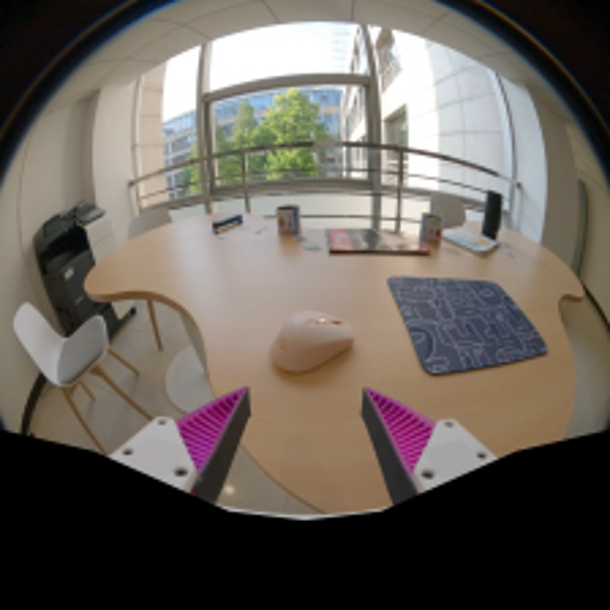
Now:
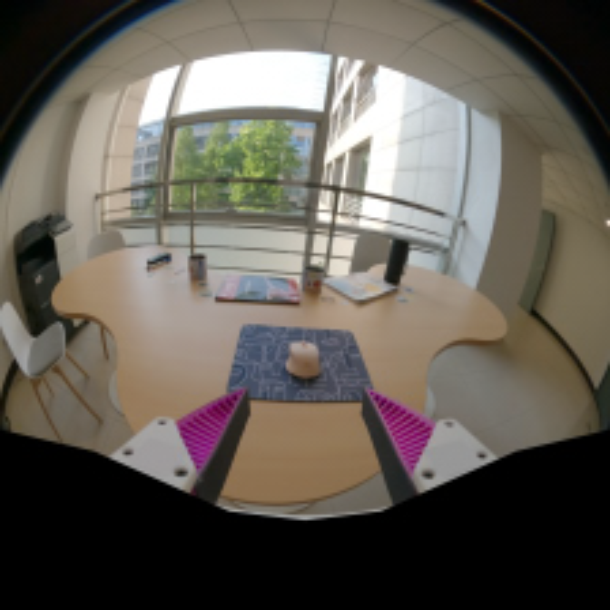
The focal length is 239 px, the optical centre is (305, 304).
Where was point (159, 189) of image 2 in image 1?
[202, 163]
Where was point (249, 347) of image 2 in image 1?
[413, 303]
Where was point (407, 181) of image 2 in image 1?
[453, 145]
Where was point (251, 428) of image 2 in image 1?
[476, 413]
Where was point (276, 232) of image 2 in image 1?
[340, 197]
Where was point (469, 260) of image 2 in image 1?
[529, 222]
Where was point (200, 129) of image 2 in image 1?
[238, 100]
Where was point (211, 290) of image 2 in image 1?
[315, 243]
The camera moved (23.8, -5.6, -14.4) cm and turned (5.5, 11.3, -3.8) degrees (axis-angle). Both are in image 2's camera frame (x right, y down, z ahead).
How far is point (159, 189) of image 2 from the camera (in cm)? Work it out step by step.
Match in image 1: (202, 163)
Lens distortion: too large to triangulate
Depth by eye: about 180.8 cm
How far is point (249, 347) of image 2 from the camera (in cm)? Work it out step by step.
Match in image 1: (413, 303)
Lens distortion: too large to triangulate
Depth by eye: about 54.9 cm
